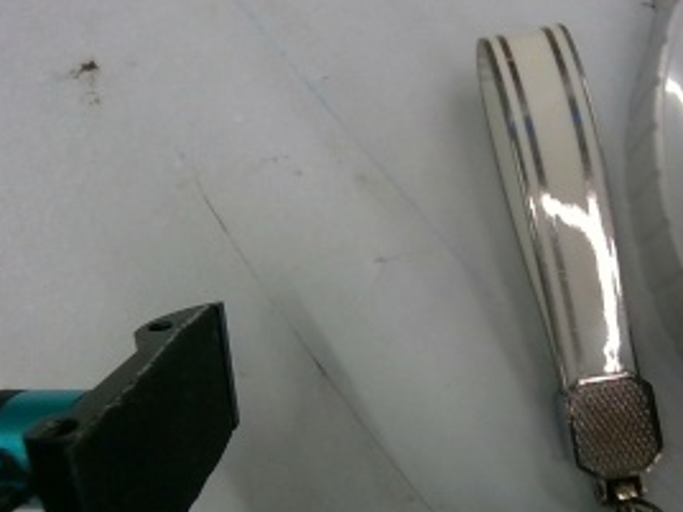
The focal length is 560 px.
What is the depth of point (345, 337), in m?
0.11
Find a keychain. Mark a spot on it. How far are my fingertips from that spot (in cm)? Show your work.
Where the fingertips would meet: at (464, 337), depth ~ 11.2 cm
Keychain: at (533, 95), depth ~ 10.5 cm
Ahead = object depth - fingertip depth = 10.5 - 11.2 = -0.7 cm
Right of the fingertips ~ 1.3 cm
Down from the fingertips ~ -4.6 cm
Total distance = sqrt(ahead**2 + right**2 + down**2) = sqrt((-0.7)**2 + 1.3**2 + (-4.6)**2) = 4.8 cm
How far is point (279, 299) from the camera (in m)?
0.12
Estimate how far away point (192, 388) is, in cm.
8.0
